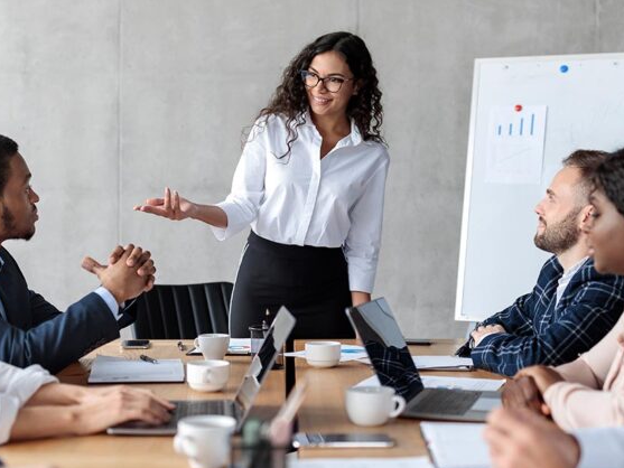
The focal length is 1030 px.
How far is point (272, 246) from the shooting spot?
4087mm

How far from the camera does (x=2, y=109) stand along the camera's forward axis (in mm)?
5507

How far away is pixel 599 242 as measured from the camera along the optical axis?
227 centimetres

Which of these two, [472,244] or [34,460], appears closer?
[34,460]

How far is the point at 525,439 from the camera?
4.77 feet

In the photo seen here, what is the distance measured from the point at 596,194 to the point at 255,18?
137 inches

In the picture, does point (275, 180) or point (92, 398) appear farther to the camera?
point (275, 180)

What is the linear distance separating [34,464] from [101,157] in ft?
12.6

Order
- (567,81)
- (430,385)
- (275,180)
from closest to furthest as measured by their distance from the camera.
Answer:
(430,385), (275,180), (567,81)

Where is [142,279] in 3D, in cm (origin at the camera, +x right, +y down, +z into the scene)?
(-46, 12, 283)

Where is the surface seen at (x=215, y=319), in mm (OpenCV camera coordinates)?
(-398, 354, 4264)

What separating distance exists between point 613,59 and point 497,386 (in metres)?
2.86

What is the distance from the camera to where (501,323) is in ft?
11.8

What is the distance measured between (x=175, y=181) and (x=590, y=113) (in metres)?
2.18

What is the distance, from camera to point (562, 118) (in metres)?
5.02

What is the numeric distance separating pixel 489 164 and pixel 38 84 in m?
2.41

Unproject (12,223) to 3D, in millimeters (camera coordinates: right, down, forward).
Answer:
(-851, -30, 2932)

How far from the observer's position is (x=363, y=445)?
1942 mm

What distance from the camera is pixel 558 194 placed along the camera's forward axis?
3.15 m

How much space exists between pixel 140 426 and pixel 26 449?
0.24 m

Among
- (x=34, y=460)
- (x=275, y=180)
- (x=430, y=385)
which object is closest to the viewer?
(x=34, y=460)

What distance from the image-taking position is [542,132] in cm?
504
